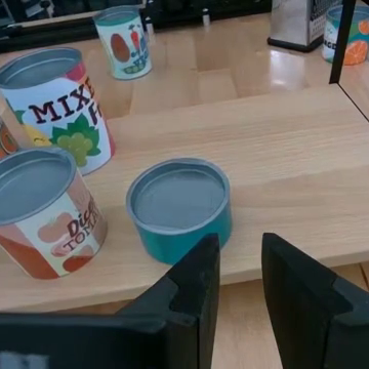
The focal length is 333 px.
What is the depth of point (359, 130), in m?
0.28
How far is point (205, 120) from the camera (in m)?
0.32
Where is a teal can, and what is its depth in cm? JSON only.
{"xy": [179, 209], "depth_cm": 20.4}
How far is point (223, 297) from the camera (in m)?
0.24
